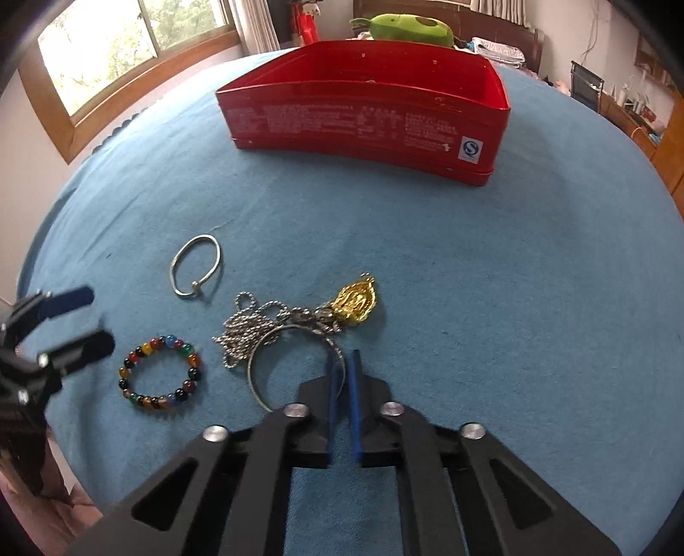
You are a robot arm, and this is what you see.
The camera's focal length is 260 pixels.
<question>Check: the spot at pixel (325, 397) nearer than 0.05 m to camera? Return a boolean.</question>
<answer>false</answer>
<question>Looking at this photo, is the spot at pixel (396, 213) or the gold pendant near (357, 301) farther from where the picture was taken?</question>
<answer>spot at pixel (396, 213)</answer>
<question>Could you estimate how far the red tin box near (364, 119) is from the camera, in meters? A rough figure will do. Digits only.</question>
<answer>0.16</answer>
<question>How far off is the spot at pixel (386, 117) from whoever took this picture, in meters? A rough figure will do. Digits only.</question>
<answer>0.15</answer>
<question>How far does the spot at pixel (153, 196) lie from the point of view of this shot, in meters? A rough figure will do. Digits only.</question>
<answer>0.21</answer>
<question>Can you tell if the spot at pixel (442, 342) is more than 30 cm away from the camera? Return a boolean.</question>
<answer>false</answer>
